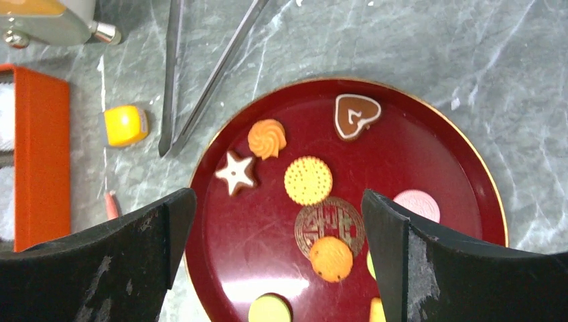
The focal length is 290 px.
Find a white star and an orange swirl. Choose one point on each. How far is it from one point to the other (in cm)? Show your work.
White star: pixel (233, 172), depth ≈ 30.8 cm
Orange swirl: pixel (266, 135), depth ≈ 29.9 cm
Gap in the image plane ≈ 5.3 cm
Depth gap = 30.8 - 29.9 = 0.9 cm
Straight-line distance = √(gap in the image plane² + depth gap²) = √(5.3² + 0.9²) = 5.4 cm
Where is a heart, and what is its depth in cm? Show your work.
Pixel: (358, 109)
Edge pixels: (355, 138), (359, 95)
Size in pixels = √((359 - 355)² + (138 - 95)²) = 43 px
Physical size ≈ 4.2 cm
Depth = focal length · physical size / size in pixels = 290 · 4.2 / 43 = 28.3 cm
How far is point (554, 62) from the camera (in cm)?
26.3
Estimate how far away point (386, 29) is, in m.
0.296
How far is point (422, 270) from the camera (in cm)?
8.2
